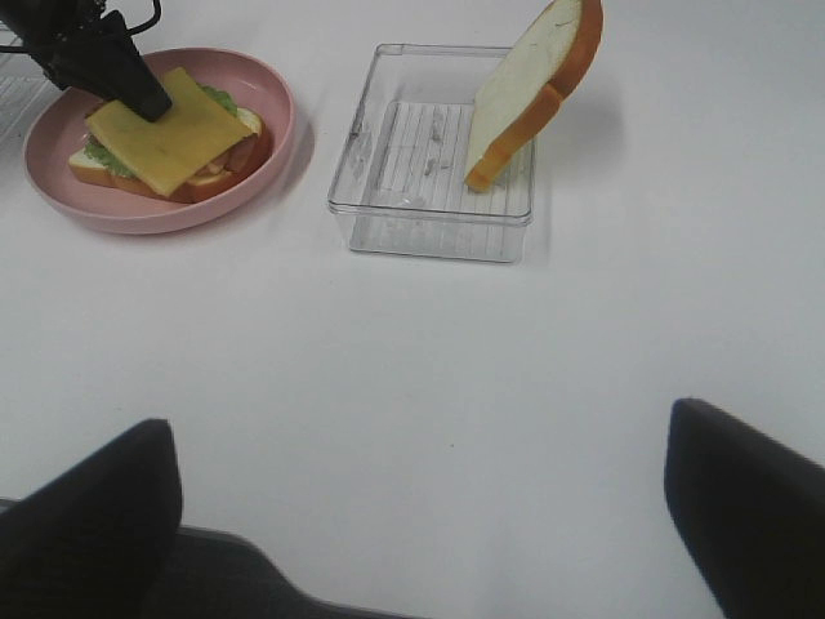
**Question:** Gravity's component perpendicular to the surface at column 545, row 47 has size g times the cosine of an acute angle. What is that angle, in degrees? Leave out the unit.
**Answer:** 57

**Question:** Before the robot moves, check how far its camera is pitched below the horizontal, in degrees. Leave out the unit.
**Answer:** 54

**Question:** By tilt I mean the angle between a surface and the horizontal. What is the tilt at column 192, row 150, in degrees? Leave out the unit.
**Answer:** 5

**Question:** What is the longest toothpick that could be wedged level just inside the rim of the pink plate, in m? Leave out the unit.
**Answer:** 0.19

